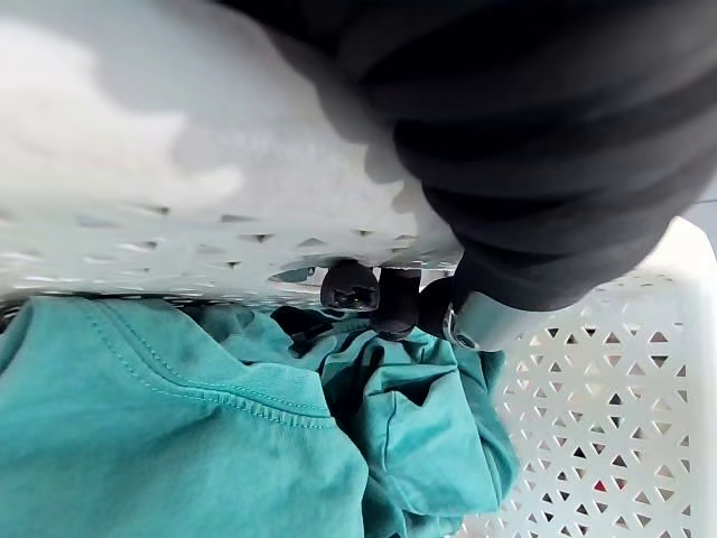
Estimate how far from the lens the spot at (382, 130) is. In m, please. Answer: 0.057 m
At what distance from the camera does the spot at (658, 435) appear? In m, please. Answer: 0.159 m
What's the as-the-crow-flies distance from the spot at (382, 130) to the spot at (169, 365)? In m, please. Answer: 0.110 m
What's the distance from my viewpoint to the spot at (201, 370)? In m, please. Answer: 0.124 m
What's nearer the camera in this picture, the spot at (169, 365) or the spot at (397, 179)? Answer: the spot at (397, 179)
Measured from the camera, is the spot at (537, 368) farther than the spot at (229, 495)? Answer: yes
